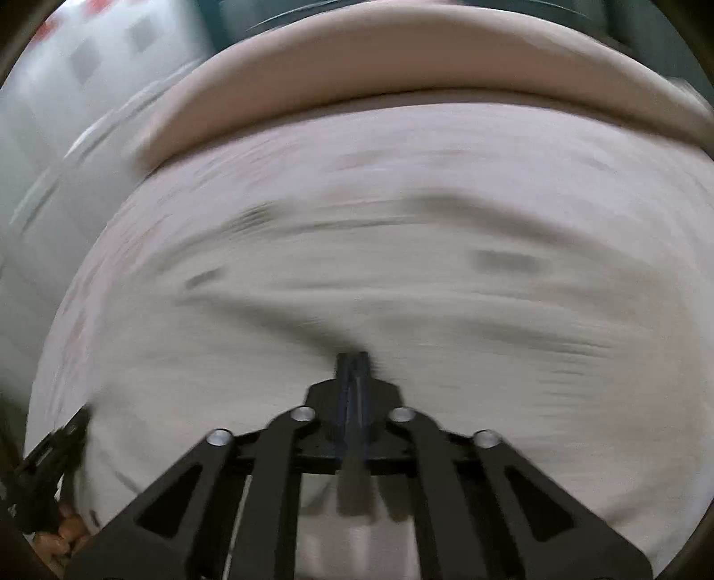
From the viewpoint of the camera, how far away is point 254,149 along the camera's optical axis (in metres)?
0.37

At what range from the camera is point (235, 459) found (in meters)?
0.06

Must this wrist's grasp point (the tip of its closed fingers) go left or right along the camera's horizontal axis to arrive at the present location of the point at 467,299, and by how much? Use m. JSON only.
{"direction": "right", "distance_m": 0.068}

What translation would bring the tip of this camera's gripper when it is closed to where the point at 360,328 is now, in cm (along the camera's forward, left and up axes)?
(4.0, 0.1, 1.6)

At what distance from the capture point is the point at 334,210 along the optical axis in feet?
0.79

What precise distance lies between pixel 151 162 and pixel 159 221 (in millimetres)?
381

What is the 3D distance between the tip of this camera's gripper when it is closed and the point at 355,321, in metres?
0.05

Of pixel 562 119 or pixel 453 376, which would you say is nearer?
pixel 453 376

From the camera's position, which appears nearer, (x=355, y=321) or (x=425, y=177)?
(x=355, y=321)

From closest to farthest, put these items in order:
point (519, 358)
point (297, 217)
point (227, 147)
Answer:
point (519, 358) → point (297, 217) → point (227, 147)

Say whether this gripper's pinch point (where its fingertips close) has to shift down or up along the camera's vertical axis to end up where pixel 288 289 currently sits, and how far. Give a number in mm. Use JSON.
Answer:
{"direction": "up", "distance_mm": 41}

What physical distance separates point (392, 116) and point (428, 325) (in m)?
0.34

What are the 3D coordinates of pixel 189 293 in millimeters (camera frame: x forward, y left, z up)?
(221, 158, 2)

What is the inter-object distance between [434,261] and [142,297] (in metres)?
0.30

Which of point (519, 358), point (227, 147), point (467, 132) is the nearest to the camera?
point (519, 358)

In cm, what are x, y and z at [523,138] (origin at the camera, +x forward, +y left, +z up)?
(27.1, -21.3, 20.4)

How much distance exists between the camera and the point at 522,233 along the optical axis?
19.0cm

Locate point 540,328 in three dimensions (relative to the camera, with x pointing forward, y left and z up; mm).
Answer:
(146, -113, -20)

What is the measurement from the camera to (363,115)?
36.8cm

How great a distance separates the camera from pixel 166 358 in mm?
187

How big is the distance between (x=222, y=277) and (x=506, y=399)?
9.18 inches

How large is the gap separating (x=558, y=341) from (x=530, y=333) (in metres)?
0.02

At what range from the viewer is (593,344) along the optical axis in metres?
0.13

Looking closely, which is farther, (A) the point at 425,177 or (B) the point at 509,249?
(A) the point at 425,177

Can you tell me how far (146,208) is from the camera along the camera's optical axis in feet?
1.19

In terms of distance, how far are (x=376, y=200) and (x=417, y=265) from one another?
8.4 centimetres

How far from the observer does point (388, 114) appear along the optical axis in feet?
1.16
